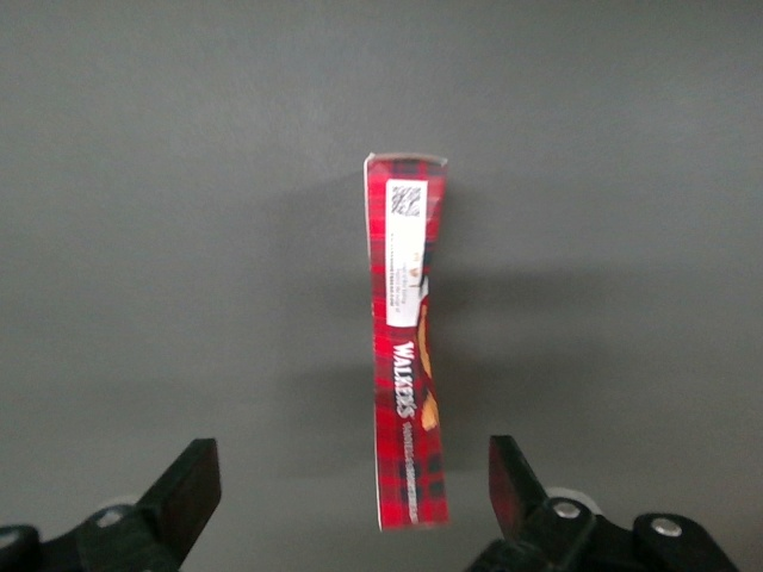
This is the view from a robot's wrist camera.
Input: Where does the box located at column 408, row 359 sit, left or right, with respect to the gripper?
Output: right
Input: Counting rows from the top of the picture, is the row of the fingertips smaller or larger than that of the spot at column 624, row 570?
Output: Smaller.
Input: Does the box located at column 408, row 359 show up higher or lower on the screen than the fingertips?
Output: Higher.
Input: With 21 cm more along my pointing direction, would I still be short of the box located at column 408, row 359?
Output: No.
